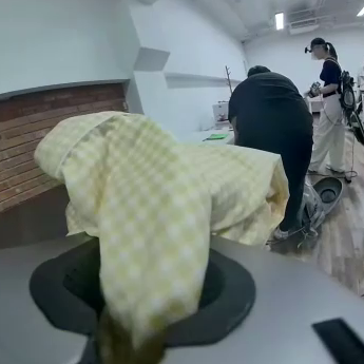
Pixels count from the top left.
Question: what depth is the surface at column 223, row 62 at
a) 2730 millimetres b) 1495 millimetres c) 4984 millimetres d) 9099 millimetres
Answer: a

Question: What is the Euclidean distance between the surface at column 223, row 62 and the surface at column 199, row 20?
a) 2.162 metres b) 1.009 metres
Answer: b

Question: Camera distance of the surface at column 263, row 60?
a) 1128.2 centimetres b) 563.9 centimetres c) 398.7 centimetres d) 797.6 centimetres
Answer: c

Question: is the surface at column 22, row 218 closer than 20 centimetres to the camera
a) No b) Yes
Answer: a

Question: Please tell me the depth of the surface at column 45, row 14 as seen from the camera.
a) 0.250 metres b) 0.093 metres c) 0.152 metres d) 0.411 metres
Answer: d

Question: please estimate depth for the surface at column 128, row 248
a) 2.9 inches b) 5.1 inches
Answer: a

